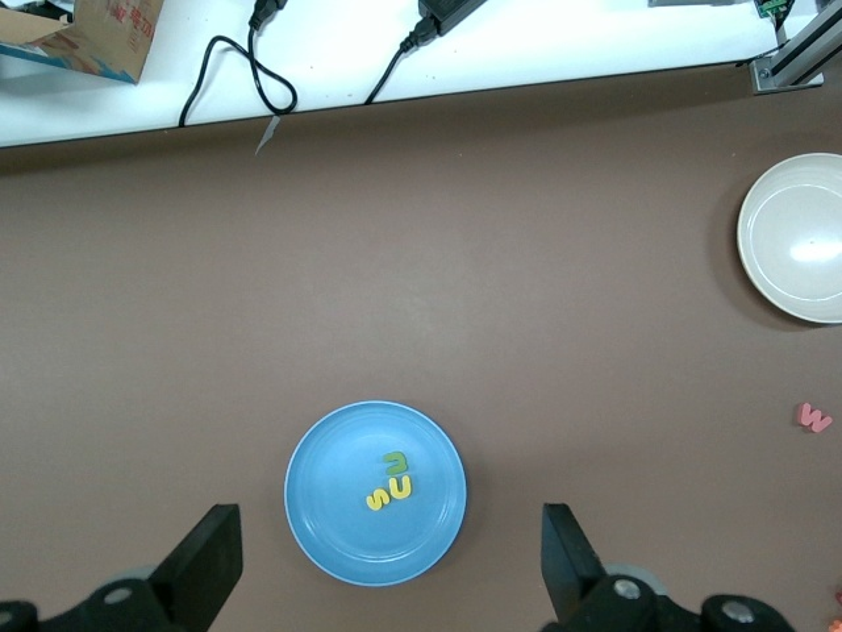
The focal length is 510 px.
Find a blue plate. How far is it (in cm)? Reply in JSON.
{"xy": [375, 490], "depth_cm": 57.0}
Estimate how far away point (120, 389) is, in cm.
59.5
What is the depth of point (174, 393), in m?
0.594
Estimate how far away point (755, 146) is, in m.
0.618
